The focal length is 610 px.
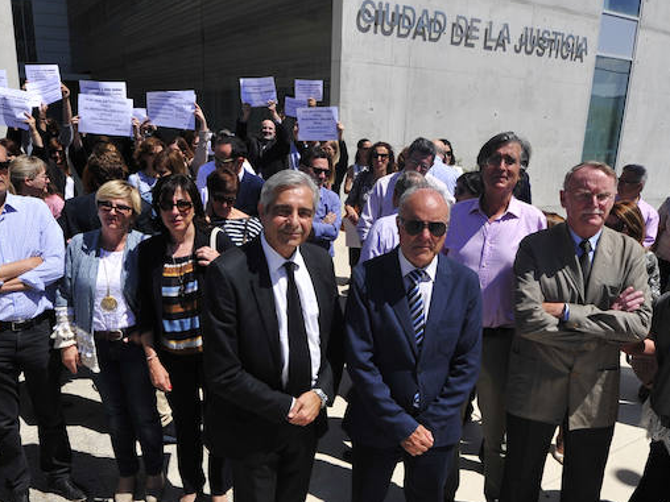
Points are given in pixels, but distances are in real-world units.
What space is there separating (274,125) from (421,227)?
5.25 m

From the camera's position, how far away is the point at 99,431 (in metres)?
4.71

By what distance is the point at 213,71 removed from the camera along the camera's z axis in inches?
649

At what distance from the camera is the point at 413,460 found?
2.72 meters

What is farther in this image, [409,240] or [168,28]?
[168,28]

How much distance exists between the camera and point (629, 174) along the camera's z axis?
594 cm

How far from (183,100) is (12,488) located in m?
4.25

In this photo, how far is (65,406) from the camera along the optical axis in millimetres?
5066

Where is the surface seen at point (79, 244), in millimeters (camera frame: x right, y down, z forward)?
(-1498, -34, 3533)

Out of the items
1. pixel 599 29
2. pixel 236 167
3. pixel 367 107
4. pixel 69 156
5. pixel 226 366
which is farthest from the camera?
pixel 599 29

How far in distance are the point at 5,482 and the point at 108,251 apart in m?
1.59

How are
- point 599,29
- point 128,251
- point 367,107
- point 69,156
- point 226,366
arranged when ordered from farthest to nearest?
point 599,29, point 367,107, point 69,156, point 128,251, point 226,366

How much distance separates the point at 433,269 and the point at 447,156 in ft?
16.6

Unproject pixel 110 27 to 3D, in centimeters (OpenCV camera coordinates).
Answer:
(-948, -937, 2604)

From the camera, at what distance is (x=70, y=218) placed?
175 inches

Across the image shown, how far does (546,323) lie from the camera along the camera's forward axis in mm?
2824

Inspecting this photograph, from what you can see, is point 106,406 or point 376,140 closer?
point 106,406

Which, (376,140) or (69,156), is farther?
(376,140)

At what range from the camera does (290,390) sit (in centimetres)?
259

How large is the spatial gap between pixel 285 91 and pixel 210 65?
4684 mm

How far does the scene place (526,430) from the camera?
3002 millimetres

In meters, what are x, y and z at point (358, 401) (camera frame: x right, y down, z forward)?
(0.10, 0.67, 2.66)

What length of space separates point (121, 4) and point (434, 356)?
2519cm
